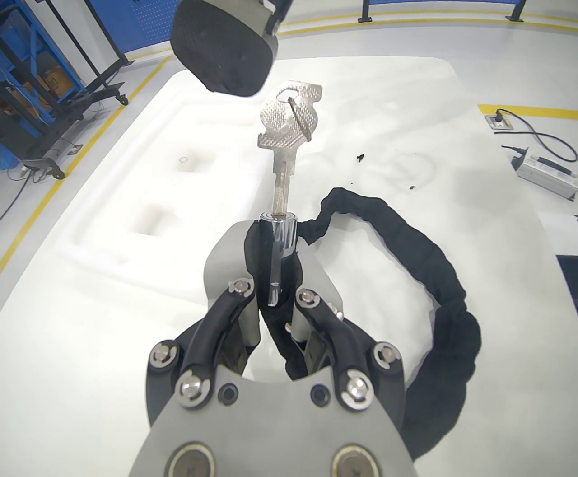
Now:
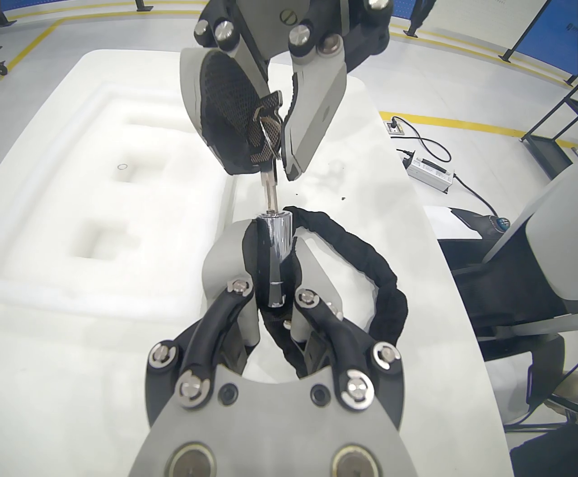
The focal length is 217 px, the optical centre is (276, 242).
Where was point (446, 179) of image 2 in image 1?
[571, 183]
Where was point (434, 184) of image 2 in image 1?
[555, 189]
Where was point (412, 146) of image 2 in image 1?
[524, 142]
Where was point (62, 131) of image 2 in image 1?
[143, 132]
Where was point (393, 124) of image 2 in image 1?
[499, 118]
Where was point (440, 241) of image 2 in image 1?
[559, 257]
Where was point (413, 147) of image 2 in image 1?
[526, 143]
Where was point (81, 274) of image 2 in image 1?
[134, 247]
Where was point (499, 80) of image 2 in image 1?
out of view
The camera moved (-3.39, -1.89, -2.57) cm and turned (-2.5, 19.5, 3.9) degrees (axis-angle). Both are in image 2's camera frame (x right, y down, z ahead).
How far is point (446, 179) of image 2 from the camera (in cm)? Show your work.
Match in image 1: (571, 183)
Lens distortion: too large to triangulate
Depth ~ 112.9 cm
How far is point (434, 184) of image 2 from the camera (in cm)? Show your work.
Match in image 1: (555, 189)
Lens distortion: too large to triangulate
Depth ~ 116.4 cm
